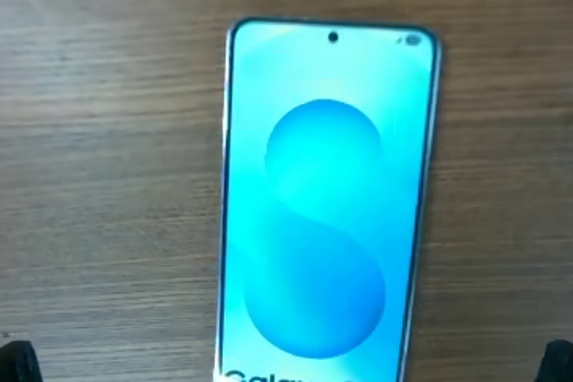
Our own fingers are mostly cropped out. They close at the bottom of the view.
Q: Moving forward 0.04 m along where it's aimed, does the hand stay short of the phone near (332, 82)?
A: yes
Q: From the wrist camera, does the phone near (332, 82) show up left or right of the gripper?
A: Right, as far as I can tell.
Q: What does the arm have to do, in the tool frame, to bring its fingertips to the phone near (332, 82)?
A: It's 0.014 m right, 0.028 m up and 0.099 m forward in the gripper's frame.
